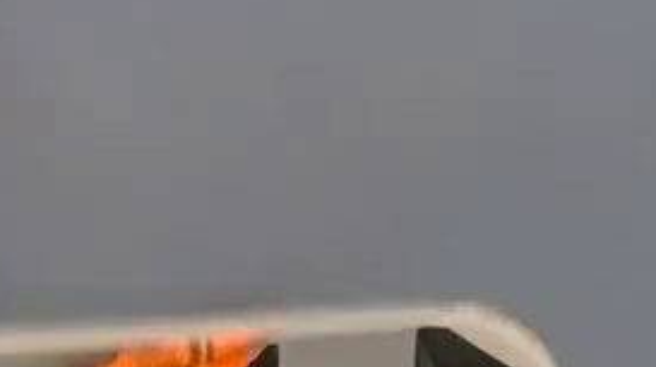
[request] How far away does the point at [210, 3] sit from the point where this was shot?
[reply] 210 millimetres
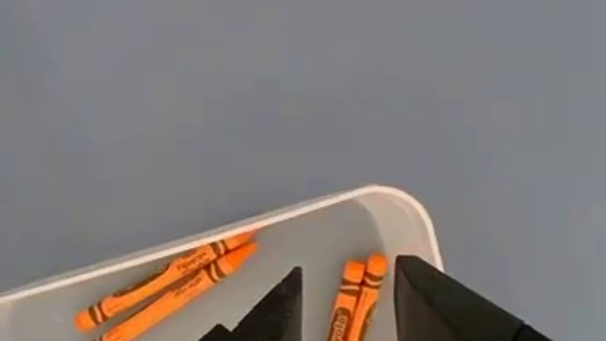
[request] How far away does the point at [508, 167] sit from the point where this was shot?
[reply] 240 millimetres
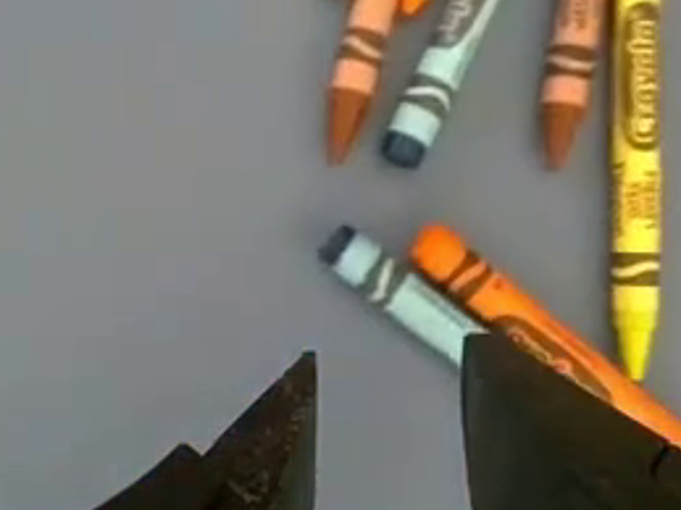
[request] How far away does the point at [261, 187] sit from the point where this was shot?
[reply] 158 millimetres
